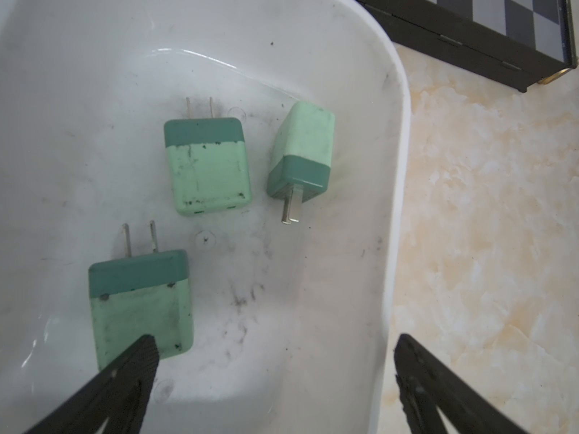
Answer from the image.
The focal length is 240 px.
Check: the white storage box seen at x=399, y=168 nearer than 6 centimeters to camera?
No

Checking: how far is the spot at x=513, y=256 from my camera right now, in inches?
9.0 inches

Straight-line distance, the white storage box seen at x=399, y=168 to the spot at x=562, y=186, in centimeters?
27.2 centimeters

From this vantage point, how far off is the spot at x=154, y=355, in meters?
0.093 meters

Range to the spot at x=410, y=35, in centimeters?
20.5 centimeters

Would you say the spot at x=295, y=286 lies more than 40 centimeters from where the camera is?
No

